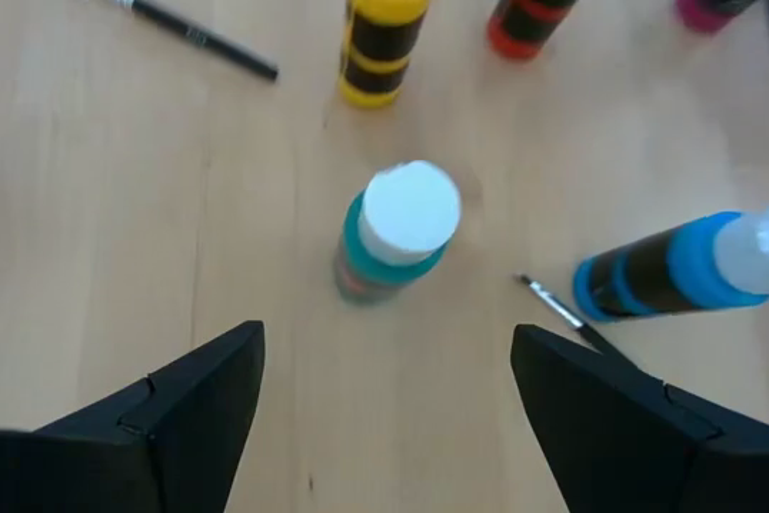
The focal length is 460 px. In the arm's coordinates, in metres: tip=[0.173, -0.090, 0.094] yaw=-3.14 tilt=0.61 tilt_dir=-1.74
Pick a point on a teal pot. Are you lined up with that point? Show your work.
Teal pot: at (400, 236)
Where the gripper would land if lowered vertically: (340, 360)
Error right in the picture: about 0.006 m
Error up in the picture: about 0.029 m
Picture right, in the arm's axes = (cos(yaw), sin(yaw)) = (cos(-3.14), sin(-3.14)) = (-1.000, -0.002)
Picture up, in the arm's axes = (-sin(yaw), cos(yaw)) = (0.002, -1.000)
Move = error right * picture right + error up * picture up = 0.006 * (-1.000, -0.002) + 0.029 * (0.002, -1.000) = (-0.006, -0.029) m
Goal = tip + move = (0.173, -0.090) + (-0.006, -0.029) = (0.167, -0.119) m
Length of the move = sqrt((-0.006)^2 + (-0.029)^2) = 0.030 m
Lined up (within 0.02 m)? 0.030 >= 0.02, so no
